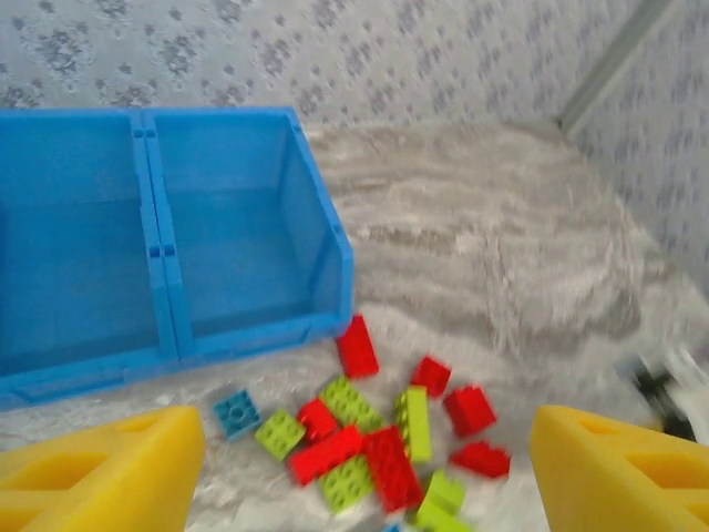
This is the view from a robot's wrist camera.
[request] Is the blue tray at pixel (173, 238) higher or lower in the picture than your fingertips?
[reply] Higher.
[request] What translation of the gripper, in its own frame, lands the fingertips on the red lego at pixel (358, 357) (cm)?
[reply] left 0.6, down 19.4, forward 28.0
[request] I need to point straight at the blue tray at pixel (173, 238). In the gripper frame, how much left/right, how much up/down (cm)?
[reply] left 15.2, down 5.6
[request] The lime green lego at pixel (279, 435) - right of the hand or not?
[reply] No.
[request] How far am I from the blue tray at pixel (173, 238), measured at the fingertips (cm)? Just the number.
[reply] 29.7
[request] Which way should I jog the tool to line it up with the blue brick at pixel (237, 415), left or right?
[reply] left
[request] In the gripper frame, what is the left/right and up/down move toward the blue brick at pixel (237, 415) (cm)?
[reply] left 11.0, down 20.6
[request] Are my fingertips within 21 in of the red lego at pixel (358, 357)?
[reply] Yes.
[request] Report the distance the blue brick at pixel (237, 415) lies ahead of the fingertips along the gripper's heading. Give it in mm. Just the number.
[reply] 214
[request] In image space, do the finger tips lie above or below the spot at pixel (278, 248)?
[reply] Below.
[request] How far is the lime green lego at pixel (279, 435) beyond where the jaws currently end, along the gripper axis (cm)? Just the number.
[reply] 20.2
